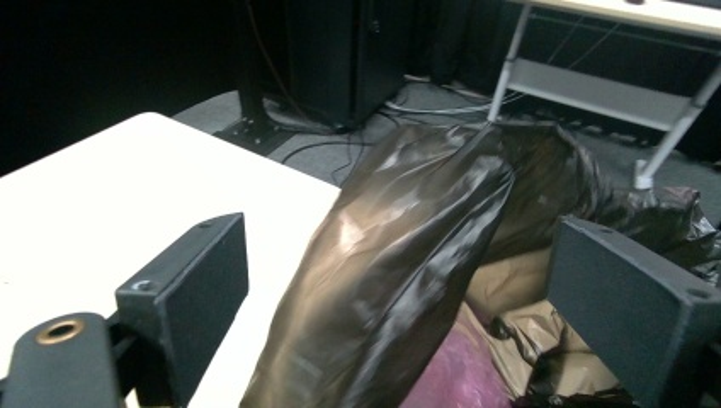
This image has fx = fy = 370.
The camera is separated from the surface at (517,323) by 278 mm.
The image puts the bag seen at (400,272) at a depth of 156 mm.
The additional distance from the camera to the surface at (252,249), beyond the surface at (533,337), is 189 mm.
The distance between the lens and the surface at (594,288) is 82 mm.
Going straight from the bag seen at (400,272) to the surface at (252,249) covers 341 mm.
